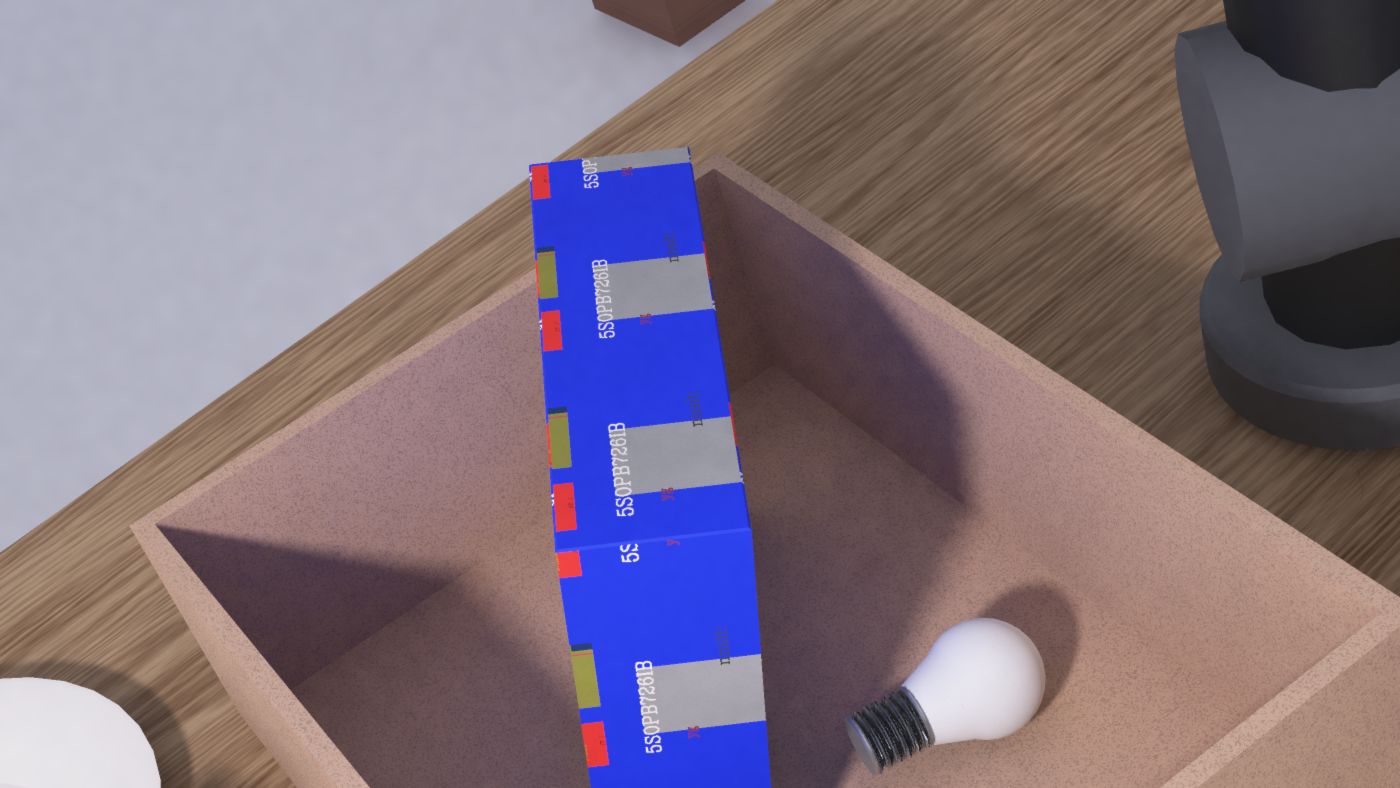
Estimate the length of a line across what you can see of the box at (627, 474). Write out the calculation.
Actual size ≈ 6.2 cm
Endpoints: (550, 481), (740, 466)
Size in pixels = √((740 - 550)² + (481 - 466)²) = 191 px
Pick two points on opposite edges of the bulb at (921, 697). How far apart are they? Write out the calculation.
Actual size ≈ 7.8 cm
Endpoints: (844, 721), (1042, 661)
Size in pixels = √((1042 - 844)² + (721 - 661)²) = 207 px
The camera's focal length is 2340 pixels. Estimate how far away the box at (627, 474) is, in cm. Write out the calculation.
Distance from the camera = focal length × actual size / size in pixels = 2340 × 6.2 / 191 = 76.0 cm
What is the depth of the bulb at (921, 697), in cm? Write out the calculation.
Distance from the camera = focal length × actual size / size in pixels = 2340 × 7.8 / 207 = 88.2 cm
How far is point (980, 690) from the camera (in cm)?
87.3
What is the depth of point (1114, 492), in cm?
86.8
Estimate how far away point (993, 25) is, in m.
1.26
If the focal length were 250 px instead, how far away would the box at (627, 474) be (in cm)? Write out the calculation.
Distance from the camera = focal length × actual size / size in pixels = 250 × 6.2 / 191 = 8.1 cm
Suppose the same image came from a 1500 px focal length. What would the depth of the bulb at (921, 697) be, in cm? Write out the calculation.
Distance from the camera = focal length × actual size / size in pixels = 1500 × 7.8 / 207 = 56.5 cm
